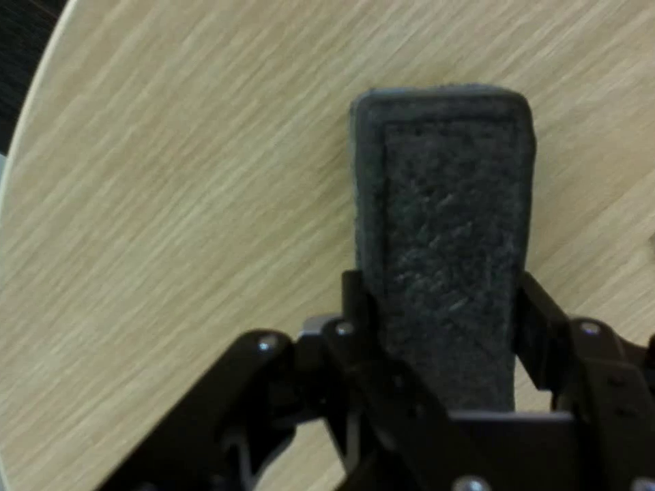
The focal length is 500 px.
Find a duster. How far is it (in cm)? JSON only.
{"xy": [448, 198], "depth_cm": 14.0}
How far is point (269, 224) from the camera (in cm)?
18.8
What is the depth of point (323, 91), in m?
0.169
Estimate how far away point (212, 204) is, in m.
0.182
